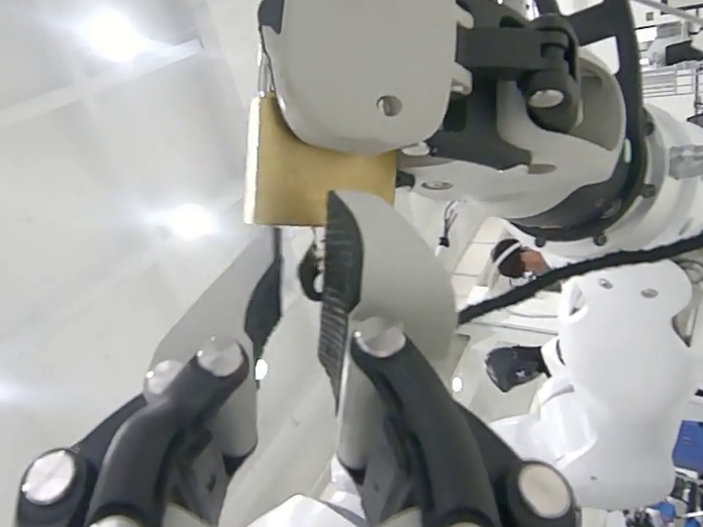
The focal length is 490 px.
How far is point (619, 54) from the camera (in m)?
0.176
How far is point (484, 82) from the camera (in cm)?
12.8
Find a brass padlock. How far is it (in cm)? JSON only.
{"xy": [291, 175], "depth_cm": 12.6}
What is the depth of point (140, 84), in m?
3.697
